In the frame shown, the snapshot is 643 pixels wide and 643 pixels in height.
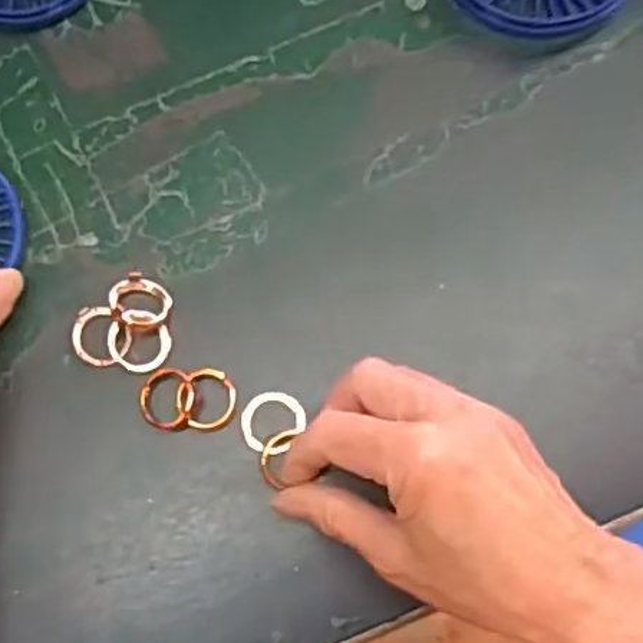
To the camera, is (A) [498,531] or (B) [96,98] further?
(B) [96,98]

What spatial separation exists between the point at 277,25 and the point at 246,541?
0.808 feet

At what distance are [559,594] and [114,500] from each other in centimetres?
18.9

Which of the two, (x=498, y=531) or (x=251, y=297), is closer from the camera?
(x=498, y=531)

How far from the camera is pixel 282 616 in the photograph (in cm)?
34.5

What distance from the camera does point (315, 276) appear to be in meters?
0.383

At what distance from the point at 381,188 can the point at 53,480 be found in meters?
0.203

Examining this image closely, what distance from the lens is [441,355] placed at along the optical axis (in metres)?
0.373

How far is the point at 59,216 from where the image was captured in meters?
0.384

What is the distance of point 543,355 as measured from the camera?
37.7 centimetres

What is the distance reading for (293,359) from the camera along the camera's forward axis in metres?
0.373

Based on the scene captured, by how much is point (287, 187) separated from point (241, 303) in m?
0.060

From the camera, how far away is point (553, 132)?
0.402 meters

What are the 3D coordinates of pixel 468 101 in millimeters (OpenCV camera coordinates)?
(67, -100, 404)

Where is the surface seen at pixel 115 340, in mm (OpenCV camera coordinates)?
(-94, 9, 361)

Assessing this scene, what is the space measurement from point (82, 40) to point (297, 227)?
14.1 centimetres

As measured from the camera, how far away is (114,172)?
15.36 inches

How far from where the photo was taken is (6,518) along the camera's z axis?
34.9cm

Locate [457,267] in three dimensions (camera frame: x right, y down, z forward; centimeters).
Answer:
(6.1, -2.3, 38.6)

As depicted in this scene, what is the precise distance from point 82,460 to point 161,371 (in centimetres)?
5.4

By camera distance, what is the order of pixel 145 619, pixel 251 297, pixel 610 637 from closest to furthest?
pixel 610 637 → pixel 145 619 → pixel 251 297

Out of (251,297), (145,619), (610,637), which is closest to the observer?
(610,637)

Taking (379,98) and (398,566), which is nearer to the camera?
(398,566)
